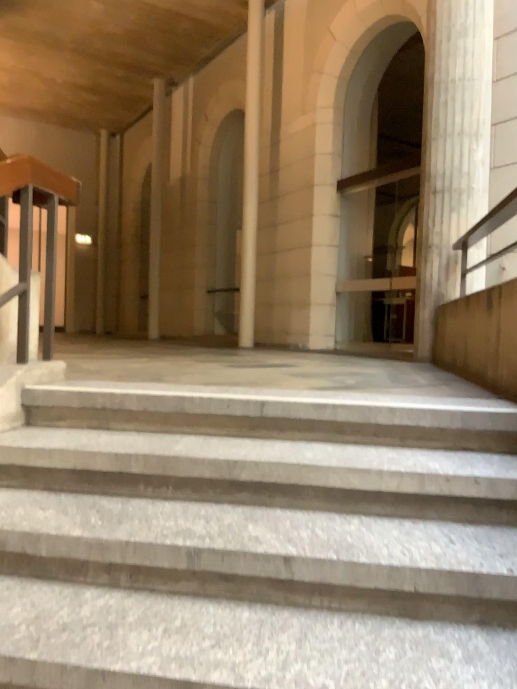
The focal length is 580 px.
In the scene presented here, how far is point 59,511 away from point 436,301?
355 centimetres

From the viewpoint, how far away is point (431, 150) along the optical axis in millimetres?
4543

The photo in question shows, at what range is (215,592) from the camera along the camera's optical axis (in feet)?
5.01

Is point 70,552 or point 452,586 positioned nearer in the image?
point 452,586

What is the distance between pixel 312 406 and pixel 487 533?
720mm

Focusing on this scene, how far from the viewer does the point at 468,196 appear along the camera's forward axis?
178 inches

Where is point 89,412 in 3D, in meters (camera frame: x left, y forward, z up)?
(0.66, 2.26, -0.29)

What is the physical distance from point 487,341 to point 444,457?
1.14 metres

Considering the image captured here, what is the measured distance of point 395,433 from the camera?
2.11m

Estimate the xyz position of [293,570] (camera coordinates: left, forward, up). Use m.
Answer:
(-0.09, 1.47, -0.59)

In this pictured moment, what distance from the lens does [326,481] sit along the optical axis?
1835 millimetres

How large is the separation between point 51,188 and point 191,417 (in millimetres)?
1217

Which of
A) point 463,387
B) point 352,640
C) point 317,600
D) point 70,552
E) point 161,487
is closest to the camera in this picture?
point 352,640

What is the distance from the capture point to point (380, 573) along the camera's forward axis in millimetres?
1431

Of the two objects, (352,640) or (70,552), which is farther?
(70,552)

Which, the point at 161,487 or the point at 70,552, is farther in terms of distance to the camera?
the point at 161,487

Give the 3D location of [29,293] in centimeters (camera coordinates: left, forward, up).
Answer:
(97, 245, 19)

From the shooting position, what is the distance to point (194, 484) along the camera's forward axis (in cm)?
196

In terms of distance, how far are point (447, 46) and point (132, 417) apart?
3943mm

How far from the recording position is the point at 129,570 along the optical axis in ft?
5.25

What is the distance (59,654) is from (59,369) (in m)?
1.45

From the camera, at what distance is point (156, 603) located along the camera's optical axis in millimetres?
1492

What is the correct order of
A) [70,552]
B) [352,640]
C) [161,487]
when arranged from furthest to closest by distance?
[161,487] > [70,552] > [352,640]
